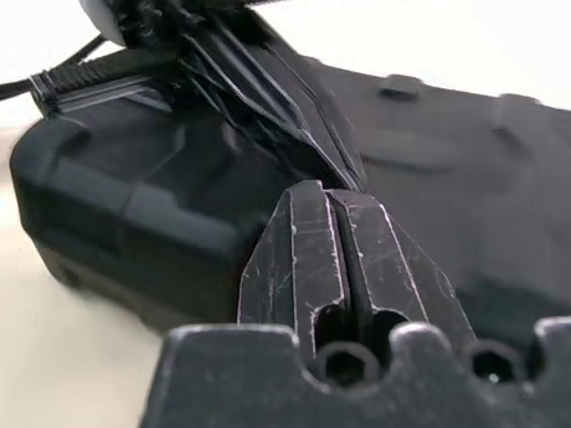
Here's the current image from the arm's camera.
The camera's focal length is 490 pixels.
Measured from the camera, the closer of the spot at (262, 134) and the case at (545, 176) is the spot at (262, 134).
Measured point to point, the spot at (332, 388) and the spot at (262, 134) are twelve centimetres apart.
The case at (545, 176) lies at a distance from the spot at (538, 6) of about forty-six centimetres.
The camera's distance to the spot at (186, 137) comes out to seventeen centimetres.
